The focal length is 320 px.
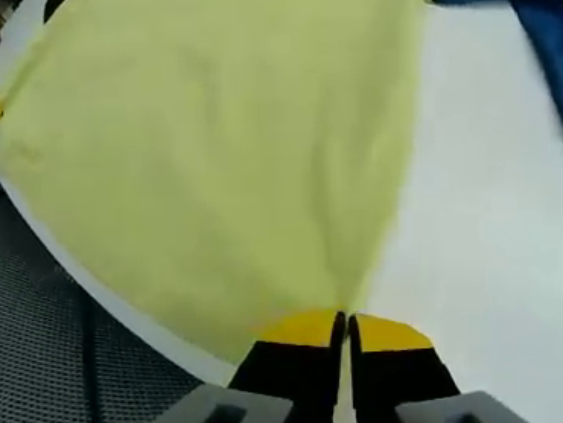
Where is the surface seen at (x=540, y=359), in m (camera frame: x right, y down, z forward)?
(0.117, 0.078, 0.104)

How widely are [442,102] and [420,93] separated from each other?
0.012m

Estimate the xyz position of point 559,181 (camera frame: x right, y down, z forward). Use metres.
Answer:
(0.141, -0.010, 0.120)

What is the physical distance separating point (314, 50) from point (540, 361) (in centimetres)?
20.4

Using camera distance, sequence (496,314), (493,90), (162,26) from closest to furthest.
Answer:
(496,314), (493,90), (162,26)

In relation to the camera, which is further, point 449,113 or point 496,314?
point 449,113

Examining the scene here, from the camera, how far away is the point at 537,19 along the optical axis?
13.8cm

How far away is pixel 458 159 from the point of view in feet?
0.443

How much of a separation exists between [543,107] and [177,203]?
20.8 cm

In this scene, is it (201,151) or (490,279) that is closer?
(490,279)

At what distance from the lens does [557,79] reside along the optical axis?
0.126 metres

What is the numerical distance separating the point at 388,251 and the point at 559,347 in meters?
0.104

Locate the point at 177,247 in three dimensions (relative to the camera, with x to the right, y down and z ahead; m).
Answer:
(-0.051, 0.018, 0.151)

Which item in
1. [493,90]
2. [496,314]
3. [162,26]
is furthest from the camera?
[162,26]

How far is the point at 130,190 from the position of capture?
0.165 meters

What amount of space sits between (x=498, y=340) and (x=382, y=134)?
113 mm

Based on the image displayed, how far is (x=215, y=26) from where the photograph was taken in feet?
0.594

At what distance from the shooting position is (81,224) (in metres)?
0.169

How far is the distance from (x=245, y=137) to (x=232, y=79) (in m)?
0.039

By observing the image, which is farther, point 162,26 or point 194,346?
point 162,26

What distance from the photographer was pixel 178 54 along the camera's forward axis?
0.181m

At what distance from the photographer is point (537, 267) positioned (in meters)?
0.115

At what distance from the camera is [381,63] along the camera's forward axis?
152 mm
